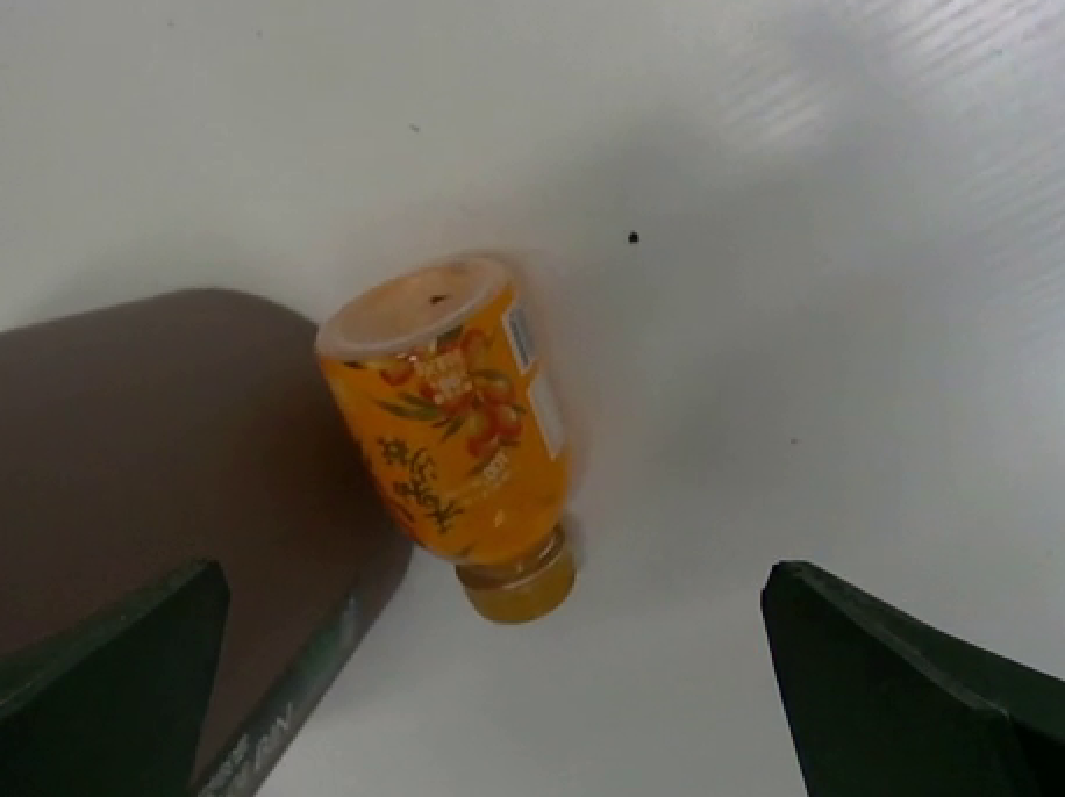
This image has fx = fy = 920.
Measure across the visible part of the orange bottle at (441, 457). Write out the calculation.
Physical span ≈ 6.0 cm
Opposite edges: (378, 483), (557, 411)
Span in pixels = √((557 - 378)² + (483 - 411)²) = 193 px
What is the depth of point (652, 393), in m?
0.311
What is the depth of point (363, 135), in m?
0.310
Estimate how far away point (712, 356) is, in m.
0.300
